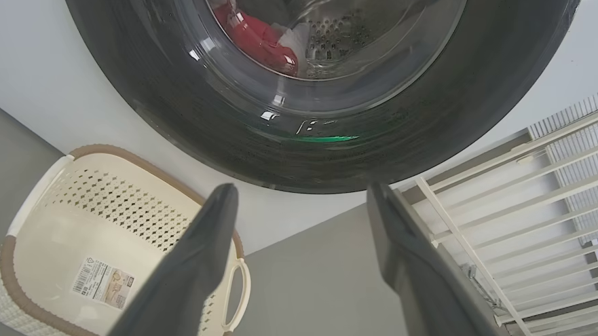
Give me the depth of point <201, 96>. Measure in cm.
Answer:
39.1
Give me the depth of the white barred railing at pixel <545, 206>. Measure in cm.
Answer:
156.6
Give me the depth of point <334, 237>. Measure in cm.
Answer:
114.8
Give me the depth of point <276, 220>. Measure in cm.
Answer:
57.6
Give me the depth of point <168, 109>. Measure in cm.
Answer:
39.7
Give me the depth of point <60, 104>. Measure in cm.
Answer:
45.6
